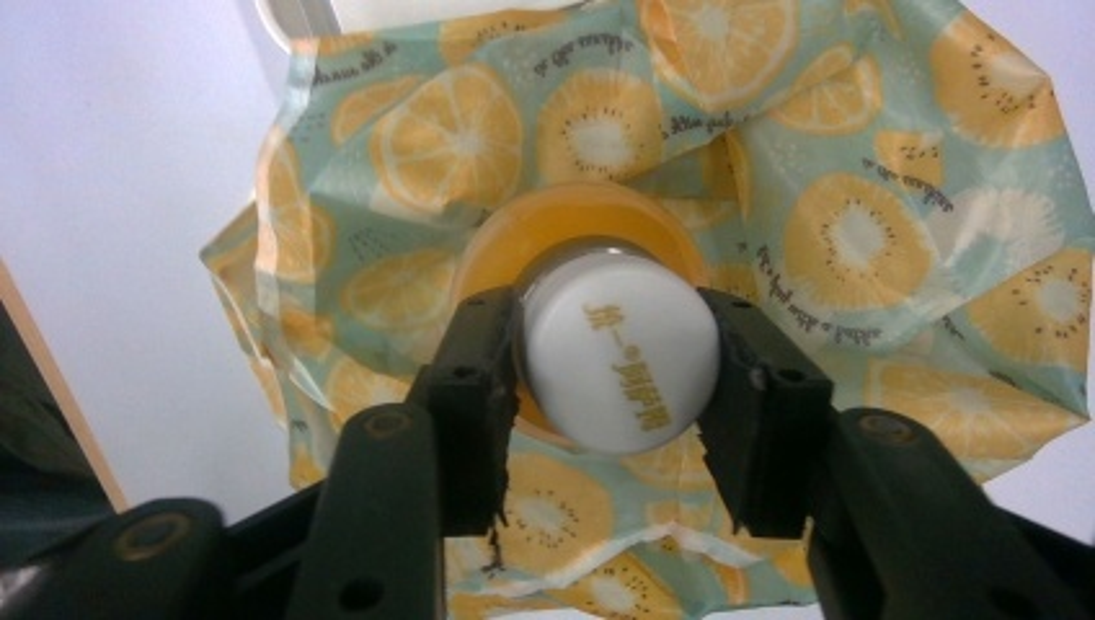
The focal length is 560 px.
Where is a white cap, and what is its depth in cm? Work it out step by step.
Position in the image: (621, 352)
Opposite edges: (522, 350), (719, 350)
Span in pixels = 719 − 522 = 197 px
True span ≈ 3.2 cm
Distance = focal length × true span / span in pixels = 560 × 3.2 / 197 = 9.1 cm
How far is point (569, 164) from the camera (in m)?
0.182
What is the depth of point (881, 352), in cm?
18.2
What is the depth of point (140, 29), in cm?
22.0
